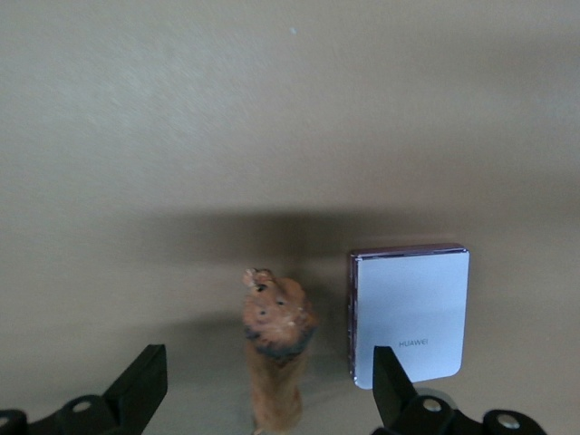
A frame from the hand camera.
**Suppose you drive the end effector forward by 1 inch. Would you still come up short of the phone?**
Yes

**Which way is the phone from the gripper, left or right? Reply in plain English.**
The phone? right.

